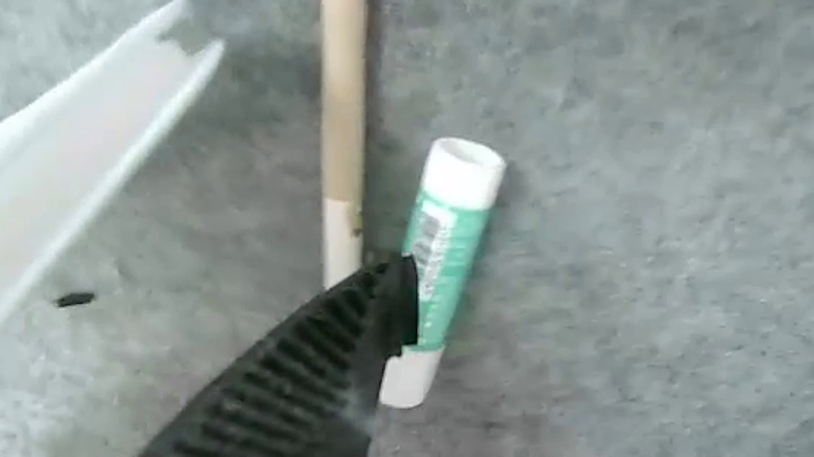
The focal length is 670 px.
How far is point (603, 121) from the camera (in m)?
0.18
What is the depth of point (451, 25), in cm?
17.3
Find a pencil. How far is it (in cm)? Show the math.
Pixel: (344, 90)
Edge pixels: (322, 113), (365, 113)
Span in the image = 365 - 322 = 43 px
Real span ~ 1.2 cm
Distance = focal length * real span / span in the image = 670 * 1.2 / 43 = 18.7 cm
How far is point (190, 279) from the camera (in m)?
0.21
